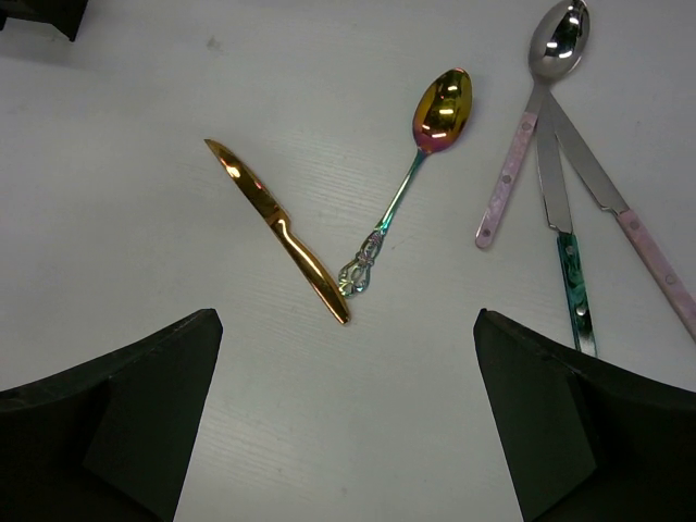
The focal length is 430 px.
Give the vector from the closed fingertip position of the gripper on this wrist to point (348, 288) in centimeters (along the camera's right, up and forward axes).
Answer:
(0.3, -0.3, 20.6)

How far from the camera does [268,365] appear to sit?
35.8 cm

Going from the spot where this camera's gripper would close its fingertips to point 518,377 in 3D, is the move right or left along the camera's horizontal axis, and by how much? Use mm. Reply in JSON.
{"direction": "right", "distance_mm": 45}

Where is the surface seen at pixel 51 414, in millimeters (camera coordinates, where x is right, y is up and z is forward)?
(-46, -24, 67)

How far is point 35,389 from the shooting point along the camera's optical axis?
0.262 ft

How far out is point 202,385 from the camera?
13.4cm

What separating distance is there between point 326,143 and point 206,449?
282mm

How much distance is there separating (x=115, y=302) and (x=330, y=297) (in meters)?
0.205

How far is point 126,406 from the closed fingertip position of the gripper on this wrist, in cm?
7.6

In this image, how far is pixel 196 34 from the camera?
1.391ft

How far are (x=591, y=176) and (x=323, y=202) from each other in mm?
214

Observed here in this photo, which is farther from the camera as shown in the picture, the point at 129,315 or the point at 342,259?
the point at 129,315

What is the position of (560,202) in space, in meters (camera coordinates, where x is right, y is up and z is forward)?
(0.168, 0.044, 0.332)

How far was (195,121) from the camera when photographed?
40.8 cm

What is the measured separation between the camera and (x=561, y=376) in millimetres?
87

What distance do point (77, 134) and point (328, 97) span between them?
263 millimetres

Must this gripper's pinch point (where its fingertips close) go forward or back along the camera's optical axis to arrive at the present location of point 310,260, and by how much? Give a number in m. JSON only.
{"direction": "forward", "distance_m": 0.212}

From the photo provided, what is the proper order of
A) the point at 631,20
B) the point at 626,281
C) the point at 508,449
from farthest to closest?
1. the point at 631,20
2. the point at 626,281
3. the point at 508,449

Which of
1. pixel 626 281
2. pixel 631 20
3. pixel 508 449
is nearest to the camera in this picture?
pixel 508 449

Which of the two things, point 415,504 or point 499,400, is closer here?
point 499,400

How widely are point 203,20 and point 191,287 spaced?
26.8cm

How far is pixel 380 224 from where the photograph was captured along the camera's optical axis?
358 millimetres

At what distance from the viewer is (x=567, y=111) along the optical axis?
34.3cm

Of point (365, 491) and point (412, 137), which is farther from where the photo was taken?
point (412, 137)

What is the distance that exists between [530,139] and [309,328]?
0.238 meters

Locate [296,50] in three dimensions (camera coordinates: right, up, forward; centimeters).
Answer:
(-4.5, 19.6, 39.9)

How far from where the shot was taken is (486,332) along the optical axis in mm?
135
